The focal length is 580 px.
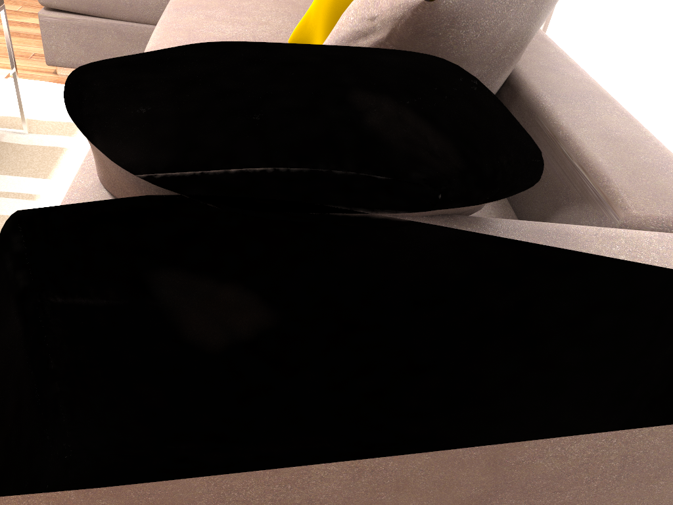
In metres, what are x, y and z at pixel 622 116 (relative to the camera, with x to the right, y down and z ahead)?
(0.66, -0.31, 1.34)

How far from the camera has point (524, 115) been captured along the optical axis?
1376 mm

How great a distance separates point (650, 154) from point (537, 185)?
0.22m

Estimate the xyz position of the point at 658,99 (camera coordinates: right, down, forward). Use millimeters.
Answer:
(921, -436, 1665)

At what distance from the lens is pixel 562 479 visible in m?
0.94

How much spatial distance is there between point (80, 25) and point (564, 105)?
2.24m

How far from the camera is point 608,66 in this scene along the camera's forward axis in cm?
192

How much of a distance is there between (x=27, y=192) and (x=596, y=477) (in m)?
1.93

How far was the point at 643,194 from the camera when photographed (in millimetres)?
1049

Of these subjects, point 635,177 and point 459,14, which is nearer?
point 459,14

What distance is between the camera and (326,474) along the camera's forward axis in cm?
89

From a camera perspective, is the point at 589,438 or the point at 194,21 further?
the point at 194,21

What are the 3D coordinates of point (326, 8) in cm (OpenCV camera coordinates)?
(-3, -67, 160)

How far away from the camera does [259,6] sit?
7.14 feet

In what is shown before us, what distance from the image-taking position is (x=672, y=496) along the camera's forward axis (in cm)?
101

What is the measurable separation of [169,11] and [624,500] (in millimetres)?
1993

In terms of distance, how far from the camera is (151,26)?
2.67 m

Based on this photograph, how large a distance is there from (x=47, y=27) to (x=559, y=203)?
96.7 inches

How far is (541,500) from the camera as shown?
3.22ft

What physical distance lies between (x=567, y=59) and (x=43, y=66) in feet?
8.01

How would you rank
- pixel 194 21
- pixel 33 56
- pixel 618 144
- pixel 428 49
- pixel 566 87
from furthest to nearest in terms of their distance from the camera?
pixel 33 56
pixel 194 21
pixel 566 87
pixel 618 144
pixel 428 49

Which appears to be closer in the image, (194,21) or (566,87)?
(566,87)

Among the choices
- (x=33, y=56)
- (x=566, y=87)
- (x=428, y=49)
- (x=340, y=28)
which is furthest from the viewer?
(x=33, y=56)
